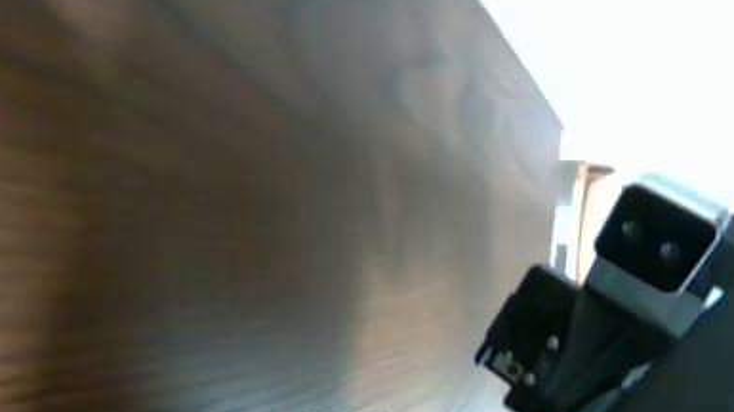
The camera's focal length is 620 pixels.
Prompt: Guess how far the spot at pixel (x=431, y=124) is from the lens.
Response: 41.5 cm

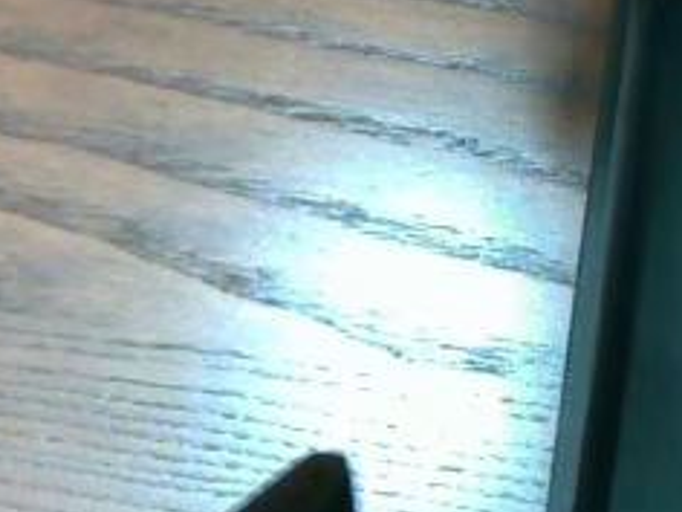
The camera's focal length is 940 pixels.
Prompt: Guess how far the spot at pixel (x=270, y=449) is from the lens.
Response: 17.0 cm

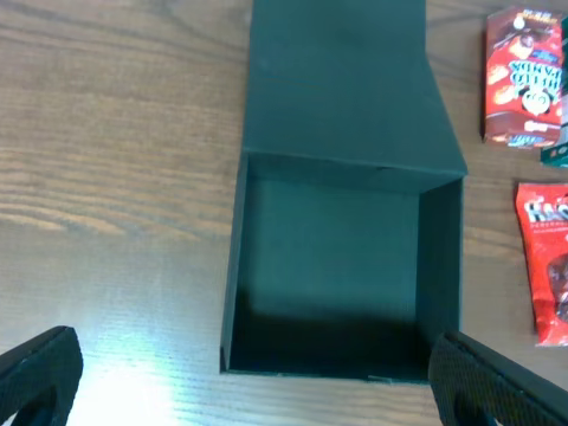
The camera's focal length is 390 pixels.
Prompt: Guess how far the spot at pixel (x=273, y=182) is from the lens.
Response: 40.4 cm

